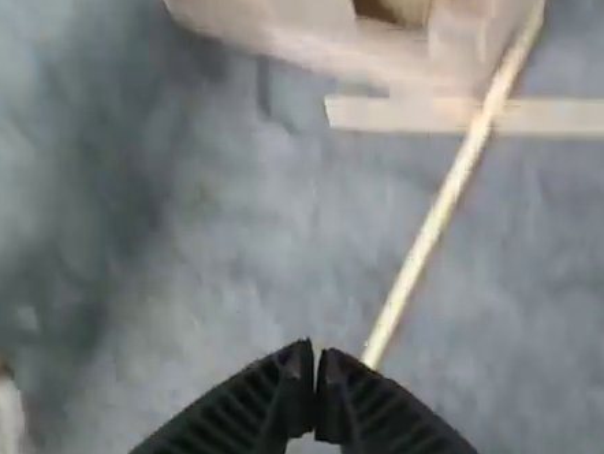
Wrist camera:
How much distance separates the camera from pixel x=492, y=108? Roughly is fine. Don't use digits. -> Two hundred forty-three millimetres
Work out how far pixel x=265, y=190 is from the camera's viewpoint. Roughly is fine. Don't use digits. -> Two hundred sixty millimetres
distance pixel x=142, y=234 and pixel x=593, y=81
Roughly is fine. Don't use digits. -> One hundred ninety-four millimetres
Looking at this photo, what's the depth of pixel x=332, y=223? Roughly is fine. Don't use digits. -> Two hundred fifty-five millimetres
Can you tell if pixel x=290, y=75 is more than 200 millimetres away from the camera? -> Yes
